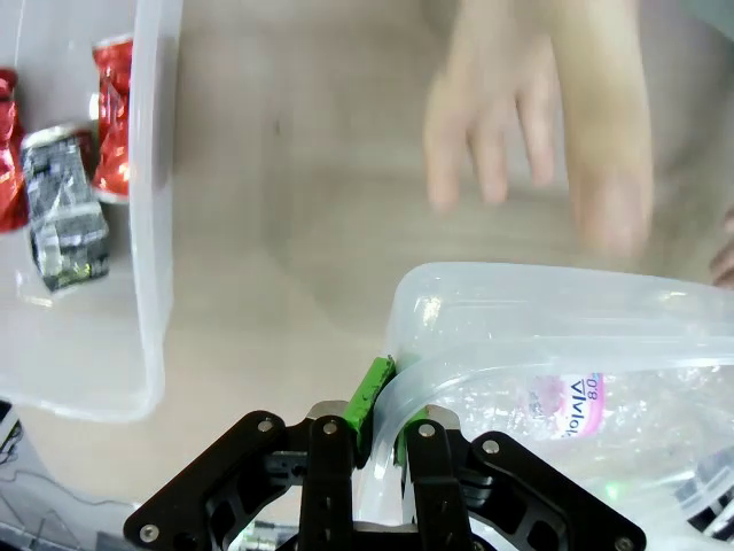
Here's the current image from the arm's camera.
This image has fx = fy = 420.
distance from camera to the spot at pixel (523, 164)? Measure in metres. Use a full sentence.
The distance from the camera to the spot at pixel (523, 164) is 0.273 m.
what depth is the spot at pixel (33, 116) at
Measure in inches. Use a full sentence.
The distance between the lens and the spot at pixel (33, 116) is 8.6 in.
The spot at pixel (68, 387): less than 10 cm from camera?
nope
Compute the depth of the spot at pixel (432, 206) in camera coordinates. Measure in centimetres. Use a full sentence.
The estimated depth of the spot at pixel (432, 206) from the camera is 28.2 cm.
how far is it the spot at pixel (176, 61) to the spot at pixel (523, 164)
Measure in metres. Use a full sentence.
In the real scene, the spot at pixel (176, 61) and the spot at pixel (523, 164) are separated by 0.246 m, point to point.
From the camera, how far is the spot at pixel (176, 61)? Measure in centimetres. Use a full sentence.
The camera sees the spot at pixel (176, 61) at a depth of 22.1 cm.
